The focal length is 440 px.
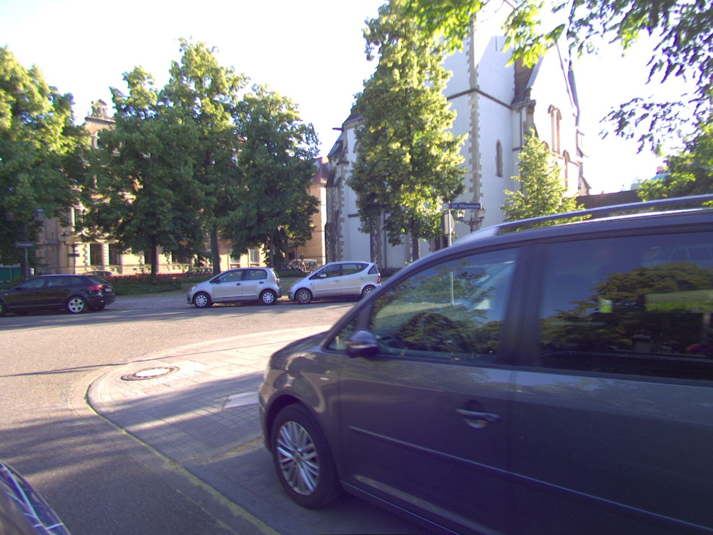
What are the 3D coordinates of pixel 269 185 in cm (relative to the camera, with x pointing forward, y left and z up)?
(2132, 412, 382)

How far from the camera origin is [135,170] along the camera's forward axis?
81.5 ft

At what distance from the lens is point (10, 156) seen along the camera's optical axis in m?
21.4

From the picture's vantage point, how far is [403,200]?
21649 millimetres

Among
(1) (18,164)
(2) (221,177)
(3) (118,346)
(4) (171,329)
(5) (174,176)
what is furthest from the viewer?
(2) (221,177)

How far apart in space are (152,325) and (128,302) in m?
9.89

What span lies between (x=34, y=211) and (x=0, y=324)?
313 inches

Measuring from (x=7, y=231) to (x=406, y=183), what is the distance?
17.6 metres

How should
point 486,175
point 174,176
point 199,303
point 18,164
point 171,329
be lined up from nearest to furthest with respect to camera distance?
point 171,329
point 199,303
point 18,164
point 174,176
point 486,175

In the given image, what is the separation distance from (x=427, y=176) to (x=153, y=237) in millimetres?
16073

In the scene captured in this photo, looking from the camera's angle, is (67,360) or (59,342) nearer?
(67,360)

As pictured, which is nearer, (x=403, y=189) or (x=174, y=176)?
(x=403, y=189)

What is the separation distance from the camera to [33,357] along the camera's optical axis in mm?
8287

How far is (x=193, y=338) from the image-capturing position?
34.1ft

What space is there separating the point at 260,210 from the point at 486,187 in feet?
53.4

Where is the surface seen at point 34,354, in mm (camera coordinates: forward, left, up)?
(8702, 6137, -1602)

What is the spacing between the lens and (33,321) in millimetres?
14787

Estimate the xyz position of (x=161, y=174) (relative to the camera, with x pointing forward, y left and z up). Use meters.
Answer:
(24.22, 10.46, 4.86)

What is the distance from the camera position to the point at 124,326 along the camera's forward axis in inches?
478

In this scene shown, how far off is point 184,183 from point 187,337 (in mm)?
18540

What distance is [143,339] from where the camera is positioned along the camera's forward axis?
1038 cm

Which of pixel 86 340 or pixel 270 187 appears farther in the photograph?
pixel 270 187

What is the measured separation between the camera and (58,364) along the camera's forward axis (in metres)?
7.69
